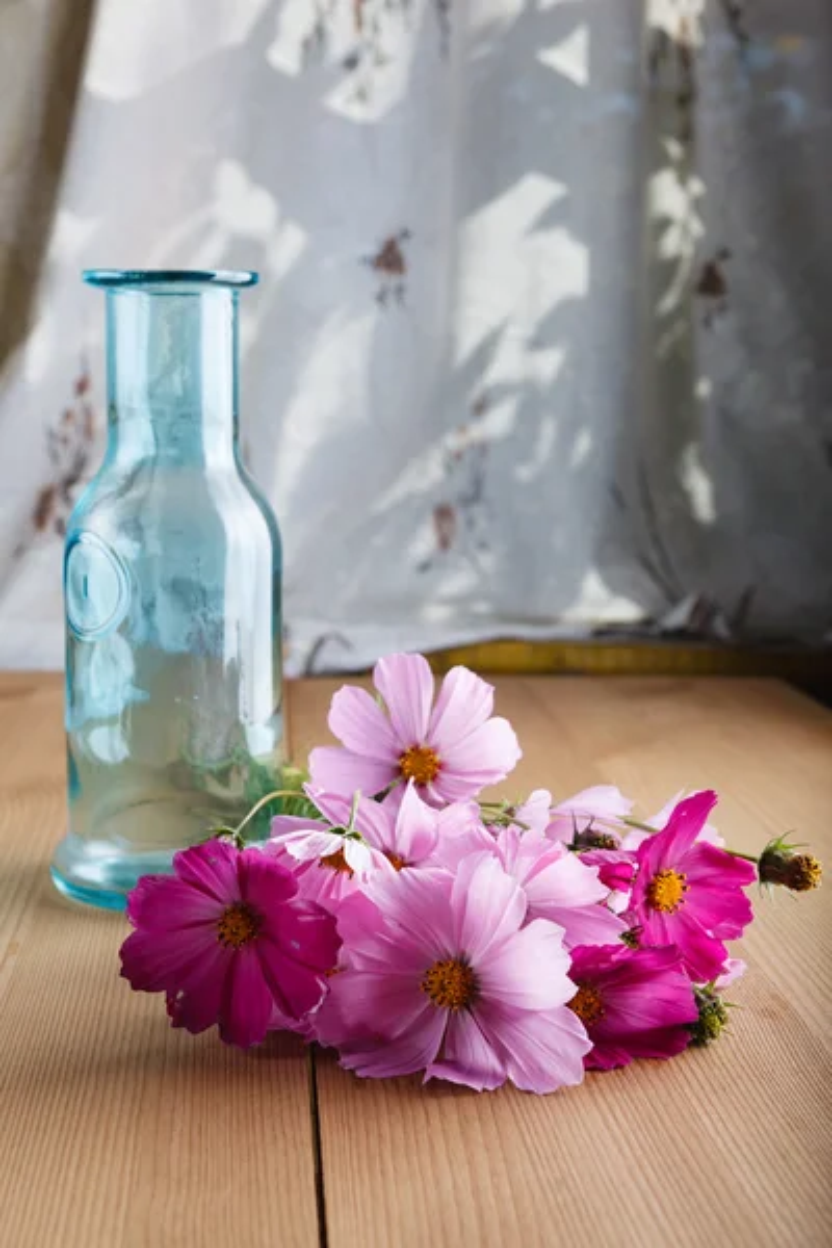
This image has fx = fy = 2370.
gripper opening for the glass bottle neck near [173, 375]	4.3 cm
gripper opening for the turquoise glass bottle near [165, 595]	7.2 cm
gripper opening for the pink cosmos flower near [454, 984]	7.2 cm
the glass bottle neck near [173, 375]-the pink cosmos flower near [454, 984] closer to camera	the pink cosmos flower
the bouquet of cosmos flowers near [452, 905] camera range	66.3 cm
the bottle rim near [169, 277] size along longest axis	5.8 cm
